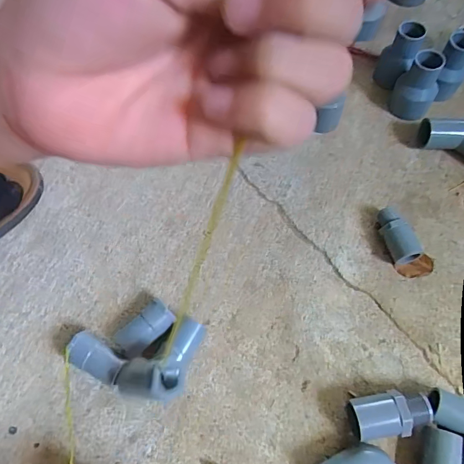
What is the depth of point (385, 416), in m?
0.32
